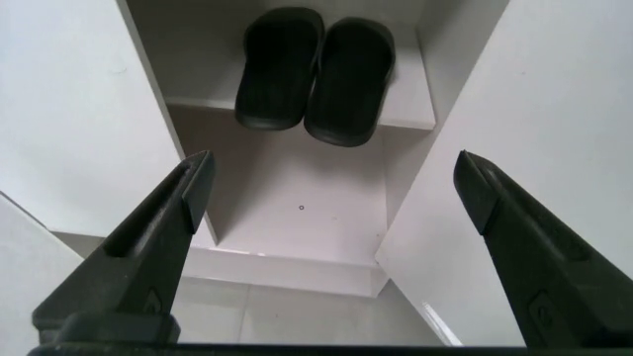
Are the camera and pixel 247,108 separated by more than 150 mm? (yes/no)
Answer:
yes
